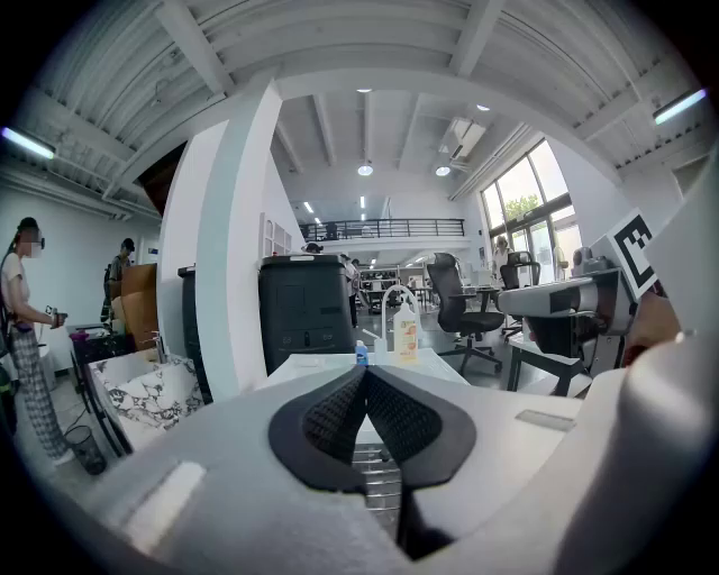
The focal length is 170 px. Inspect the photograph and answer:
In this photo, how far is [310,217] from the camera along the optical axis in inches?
247.66

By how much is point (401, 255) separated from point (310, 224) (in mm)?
3724

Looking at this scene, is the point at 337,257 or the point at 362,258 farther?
the point at 362,258

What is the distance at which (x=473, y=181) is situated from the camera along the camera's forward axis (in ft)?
15.471

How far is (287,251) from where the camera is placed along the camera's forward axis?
268.4 centimetres

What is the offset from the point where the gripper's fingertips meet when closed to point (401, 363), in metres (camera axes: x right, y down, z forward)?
(0.162, 0.297, 0.566)

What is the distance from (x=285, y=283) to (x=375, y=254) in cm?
557.2

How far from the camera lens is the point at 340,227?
6.302m

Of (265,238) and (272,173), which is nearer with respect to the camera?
(265,238)

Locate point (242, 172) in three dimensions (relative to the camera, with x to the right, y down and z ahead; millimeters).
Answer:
(-584, -535, 636)

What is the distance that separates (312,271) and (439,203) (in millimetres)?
6690

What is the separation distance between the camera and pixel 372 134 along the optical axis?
13.534 ft

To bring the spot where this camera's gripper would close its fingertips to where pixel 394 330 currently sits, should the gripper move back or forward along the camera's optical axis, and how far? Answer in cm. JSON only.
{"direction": "forward", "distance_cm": 58.1}

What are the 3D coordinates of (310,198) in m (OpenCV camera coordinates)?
(-1.885, -3.081, 5.701)

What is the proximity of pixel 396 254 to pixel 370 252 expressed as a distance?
987 millimetres

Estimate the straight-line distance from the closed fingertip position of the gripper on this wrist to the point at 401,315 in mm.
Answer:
607

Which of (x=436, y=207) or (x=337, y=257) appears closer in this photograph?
(x=337, y=257)

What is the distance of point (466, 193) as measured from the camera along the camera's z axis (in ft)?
17.931

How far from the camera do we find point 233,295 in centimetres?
62.9

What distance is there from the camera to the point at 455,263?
1782 millimetres

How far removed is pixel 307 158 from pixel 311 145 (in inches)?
30.72

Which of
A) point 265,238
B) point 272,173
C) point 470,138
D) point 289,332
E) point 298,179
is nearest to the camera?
point 289,332

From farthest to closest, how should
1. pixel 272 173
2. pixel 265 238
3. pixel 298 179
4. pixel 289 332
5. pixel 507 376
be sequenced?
1. pixel 298 179
2. pixel 272 173
3. pixel 265 238
4. pixel 507 376
5. pixel 289 332

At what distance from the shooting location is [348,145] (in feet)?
15.428

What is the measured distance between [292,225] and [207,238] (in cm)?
299.0

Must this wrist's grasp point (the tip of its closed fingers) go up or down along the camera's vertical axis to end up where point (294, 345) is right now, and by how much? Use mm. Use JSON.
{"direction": "down", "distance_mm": 310}

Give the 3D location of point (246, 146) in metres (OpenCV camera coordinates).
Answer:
(-0.591, -0.696, 0.626)
